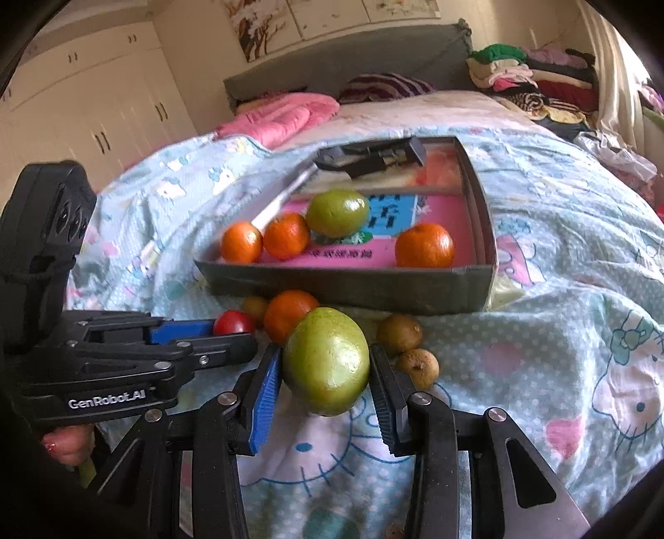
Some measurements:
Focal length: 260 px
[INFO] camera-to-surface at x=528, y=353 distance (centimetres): 9.8
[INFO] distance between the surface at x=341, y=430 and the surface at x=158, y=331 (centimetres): 12.6
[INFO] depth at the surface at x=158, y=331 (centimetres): 13.8
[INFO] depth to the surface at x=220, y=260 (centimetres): 23.0
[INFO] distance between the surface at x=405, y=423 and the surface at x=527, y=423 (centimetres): 6.8
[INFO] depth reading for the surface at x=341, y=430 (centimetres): 11.3
